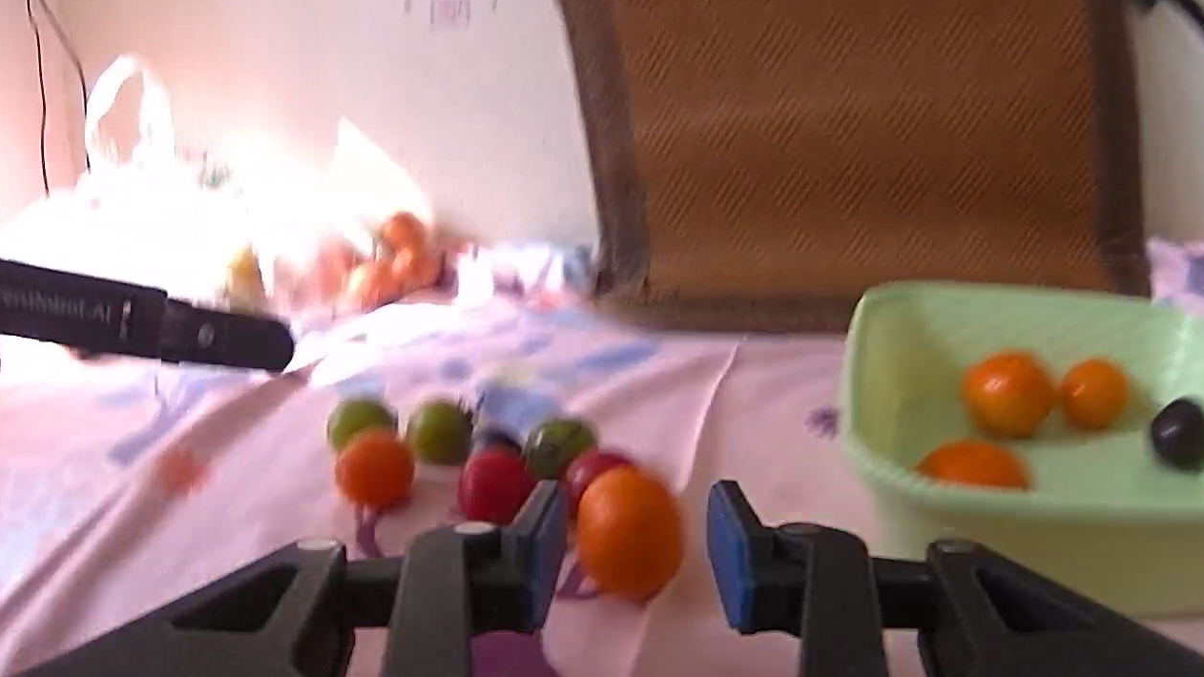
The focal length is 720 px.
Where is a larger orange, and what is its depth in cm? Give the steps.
Location: (629, 530)
Opposite edges: (625, 602), (633, 465)
Apparent size = √((633 − 625)² + (602 − 465)²) = 137 px
Real size ≈ 4.0 cm
Depth = focal length × real size / apparent size = 720 × 4.0 / 137 = 21.0 cm
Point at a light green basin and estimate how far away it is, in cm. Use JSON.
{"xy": [1099, 559], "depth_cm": 14.9}
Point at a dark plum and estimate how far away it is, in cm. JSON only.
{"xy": [1182, 435], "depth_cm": 21.2}
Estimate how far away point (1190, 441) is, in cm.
21.0
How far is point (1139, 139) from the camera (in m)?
0.371
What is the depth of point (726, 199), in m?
0.474
